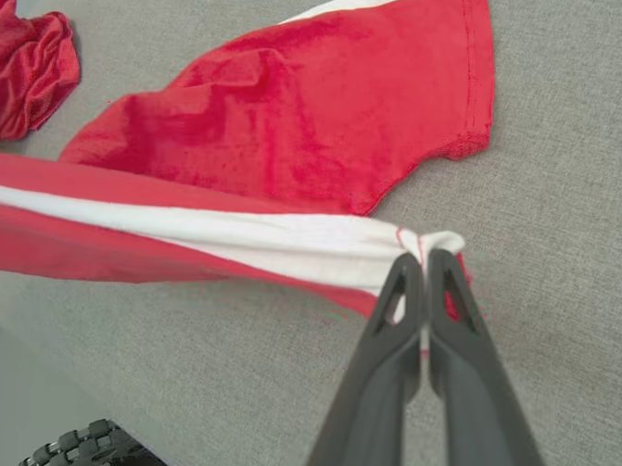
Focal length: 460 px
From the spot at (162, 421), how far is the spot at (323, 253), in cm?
approx. 27.9 cm
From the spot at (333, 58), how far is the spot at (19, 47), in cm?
approx. 36.1 cm
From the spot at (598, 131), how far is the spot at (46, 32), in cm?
approx. 54.3 cm
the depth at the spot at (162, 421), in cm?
approx. 36.6 cm
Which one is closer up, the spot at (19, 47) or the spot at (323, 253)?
the spot at (323, 253)
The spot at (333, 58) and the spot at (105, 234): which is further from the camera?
the spot at (333, 58)
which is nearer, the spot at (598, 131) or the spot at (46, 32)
the spot at (598, 131)
